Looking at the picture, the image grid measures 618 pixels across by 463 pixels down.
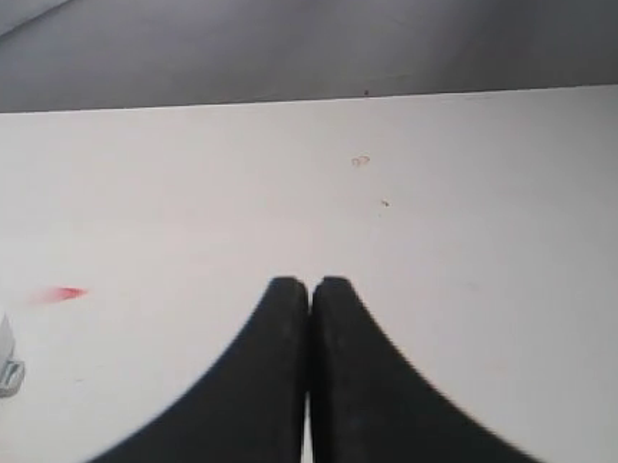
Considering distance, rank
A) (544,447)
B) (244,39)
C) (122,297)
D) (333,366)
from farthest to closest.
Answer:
(244,39) > (122,297) > (544,447) > (333,366)

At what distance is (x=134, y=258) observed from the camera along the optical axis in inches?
17.24

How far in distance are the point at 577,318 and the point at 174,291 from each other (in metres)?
0.219

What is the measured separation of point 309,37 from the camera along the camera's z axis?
74.4 cm

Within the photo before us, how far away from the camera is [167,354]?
1.205 feet

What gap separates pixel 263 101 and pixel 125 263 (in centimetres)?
39.0

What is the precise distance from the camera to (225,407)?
0.077 meters

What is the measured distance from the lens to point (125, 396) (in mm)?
346

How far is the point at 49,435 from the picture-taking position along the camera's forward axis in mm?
328

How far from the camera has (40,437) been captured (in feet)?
1.076

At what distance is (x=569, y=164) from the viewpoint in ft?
1.671

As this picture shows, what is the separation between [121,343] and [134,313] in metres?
0.023

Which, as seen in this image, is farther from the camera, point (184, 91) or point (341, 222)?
point (184, 91)

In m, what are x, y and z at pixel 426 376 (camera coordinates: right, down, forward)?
(0.056, 0.069, 0.349)

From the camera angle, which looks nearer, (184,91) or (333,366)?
(333,366)

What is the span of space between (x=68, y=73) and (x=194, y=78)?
0.442ft

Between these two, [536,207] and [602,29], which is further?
[602,29]

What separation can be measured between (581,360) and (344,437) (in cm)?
31.2

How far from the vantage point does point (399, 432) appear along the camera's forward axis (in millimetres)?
72

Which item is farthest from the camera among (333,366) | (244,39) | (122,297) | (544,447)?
(244,39)

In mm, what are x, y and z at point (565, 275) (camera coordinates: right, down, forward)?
(144, 24, 405)

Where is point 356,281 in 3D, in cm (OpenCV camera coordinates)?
(2.7, 2.8, 40.9)

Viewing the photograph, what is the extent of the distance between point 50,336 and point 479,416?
8.73 inches
